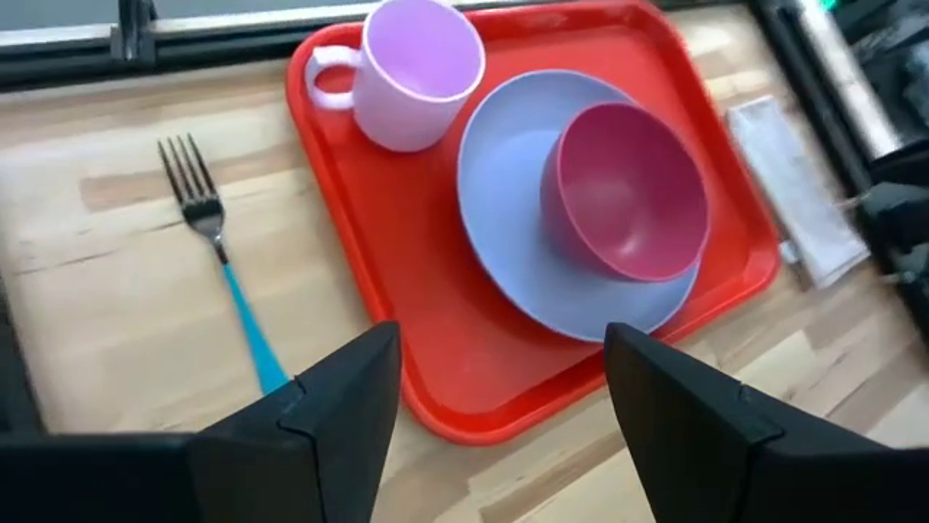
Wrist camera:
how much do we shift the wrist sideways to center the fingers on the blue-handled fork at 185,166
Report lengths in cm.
Roughly 21.4 centimeters to the left.
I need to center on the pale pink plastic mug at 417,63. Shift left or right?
left
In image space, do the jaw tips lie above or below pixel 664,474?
In the image, the jaw tips are above pixel 664,474.
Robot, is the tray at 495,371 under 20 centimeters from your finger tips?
no
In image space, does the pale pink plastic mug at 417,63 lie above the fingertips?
Yes.
